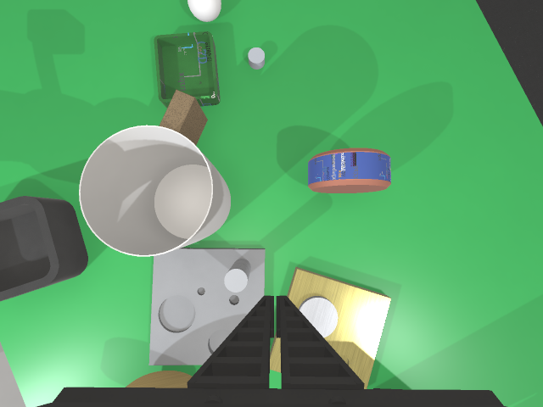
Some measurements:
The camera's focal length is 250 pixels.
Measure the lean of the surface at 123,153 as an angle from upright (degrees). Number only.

0

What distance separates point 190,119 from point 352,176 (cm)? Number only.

17.7

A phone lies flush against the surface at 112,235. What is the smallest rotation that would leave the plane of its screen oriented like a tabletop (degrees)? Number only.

90

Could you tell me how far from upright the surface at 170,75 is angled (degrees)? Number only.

90

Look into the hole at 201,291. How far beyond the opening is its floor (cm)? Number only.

0.5

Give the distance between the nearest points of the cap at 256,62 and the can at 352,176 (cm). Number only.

14.0

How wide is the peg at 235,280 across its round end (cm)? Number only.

2.2

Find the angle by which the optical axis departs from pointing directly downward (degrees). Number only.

4

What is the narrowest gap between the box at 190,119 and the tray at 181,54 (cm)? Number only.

0.8

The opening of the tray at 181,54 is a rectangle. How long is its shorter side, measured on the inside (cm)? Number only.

6.3

